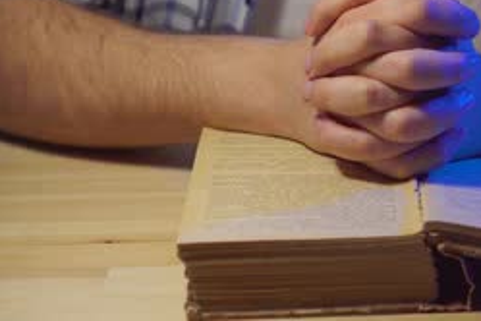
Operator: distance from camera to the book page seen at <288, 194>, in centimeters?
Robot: 116.9
